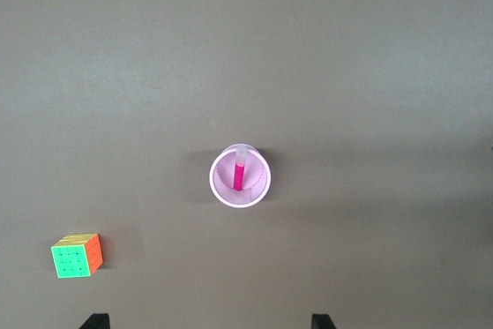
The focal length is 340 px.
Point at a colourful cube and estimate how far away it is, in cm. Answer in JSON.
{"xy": [78, 257], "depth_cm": 58.9}
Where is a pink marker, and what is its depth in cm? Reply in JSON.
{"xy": [241, 151], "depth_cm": 48.8}
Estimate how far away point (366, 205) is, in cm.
61.2
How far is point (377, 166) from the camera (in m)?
0.593
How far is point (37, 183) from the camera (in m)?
0.614
